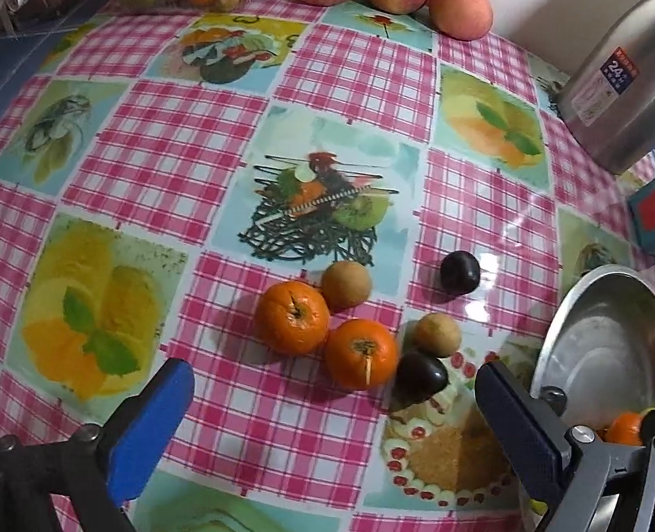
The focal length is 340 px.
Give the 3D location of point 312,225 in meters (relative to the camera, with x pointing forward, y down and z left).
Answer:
(0.204, -0.024, 0.009)

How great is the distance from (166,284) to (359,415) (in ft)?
0.431

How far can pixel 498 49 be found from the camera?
309mm

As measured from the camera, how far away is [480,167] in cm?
23.8

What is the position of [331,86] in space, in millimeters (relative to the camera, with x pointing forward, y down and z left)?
(242, -142, -3)

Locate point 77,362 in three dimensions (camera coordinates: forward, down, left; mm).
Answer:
(157, 58, 150)

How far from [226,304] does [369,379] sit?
0.088 metres

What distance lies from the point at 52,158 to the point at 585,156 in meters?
0.503

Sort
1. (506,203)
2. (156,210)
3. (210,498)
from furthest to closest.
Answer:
(506,203) → (156,210) → (210,498)

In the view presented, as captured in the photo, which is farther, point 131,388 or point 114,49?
point 114,49

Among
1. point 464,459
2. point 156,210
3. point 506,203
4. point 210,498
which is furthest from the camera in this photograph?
point 506,203

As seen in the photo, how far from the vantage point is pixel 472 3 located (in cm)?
25.3

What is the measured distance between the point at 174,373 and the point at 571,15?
52.1 cm

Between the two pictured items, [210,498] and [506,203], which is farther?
[506,203]

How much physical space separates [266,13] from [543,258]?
34.3cm

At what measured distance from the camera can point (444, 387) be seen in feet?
0.537

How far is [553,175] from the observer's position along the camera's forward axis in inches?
9.80

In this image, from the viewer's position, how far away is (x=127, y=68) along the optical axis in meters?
0.227

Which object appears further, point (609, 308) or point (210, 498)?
point (609, 308)

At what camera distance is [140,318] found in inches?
6.79

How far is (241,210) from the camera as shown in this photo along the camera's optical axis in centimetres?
20.2

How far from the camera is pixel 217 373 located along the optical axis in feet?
0.558

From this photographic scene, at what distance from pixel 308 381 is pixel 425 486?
0.314 ft
